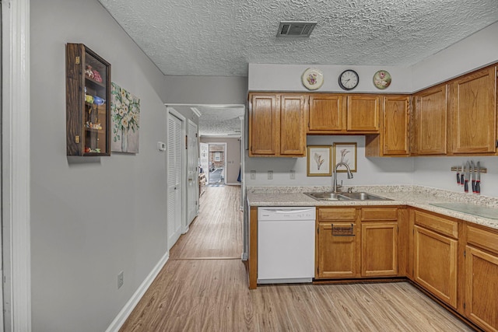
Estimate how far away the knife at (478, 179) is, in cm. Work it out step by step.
Opposite edges: (478, 161), (477, 194)
Physical size across the line of sight ≈ 32.4 cm
Size in the image = √((478 − 477)² + (194 − 161)²) = 33 px
Focal length ≈ 240 px
Depth = focal length × physical size / size in the image = 240 × 32.4 / 33 = 235.6 cm
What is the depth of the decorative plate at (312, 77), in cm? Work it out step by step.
Opposite edges: (312, 67), (312, 90)
Physical size across the line of sight ≈ 27.2 cm
Size in the image = 90 − 67 = 23 px
Depth = focal length × physical size / size in the image = 240 × 27.2 / 23 = 283.8 cm
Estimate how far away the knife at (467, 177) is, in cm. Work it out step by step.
Opposite edges: (467, 161), (466, 192)
Physical size across the line of sight ≈ 32.5 cm
Size in the image = √((467 − 466)² + (192 − 161)²) = 31 px
Depth = focal length × physical size / size in the image = 240 × 32.5 / 31 = 251.6 cm
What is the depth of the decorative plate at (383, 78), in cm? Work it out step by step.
Opposite edges: (382, 69), (382, 90)
Physical size across the line of sight ≈ 24.4 cm
Size in the image = 90 − 69 = 21 px
Depth = focal length × physical size / size in the image = 240 × 24.4 / 21 = 278.9 cm
